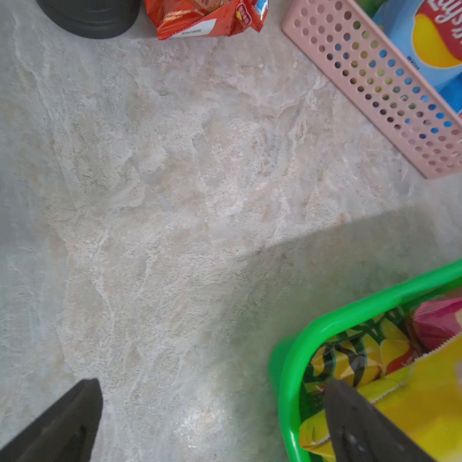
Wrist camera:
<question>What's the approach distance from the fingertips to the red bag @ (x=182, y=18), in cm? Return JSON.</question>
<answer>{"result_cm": 23.6}</answer>
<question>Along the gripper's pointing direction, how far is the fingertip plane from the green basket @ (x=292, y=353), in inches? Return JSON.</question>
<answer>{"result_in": 3.1}</answer>
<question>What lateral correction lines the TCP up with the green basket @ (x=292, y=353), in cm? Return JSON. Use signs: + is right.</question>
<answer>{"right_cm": 6.0}</answer>
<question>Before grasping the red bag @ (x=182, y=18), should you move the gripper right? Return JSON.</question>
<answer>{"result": false}</answer>
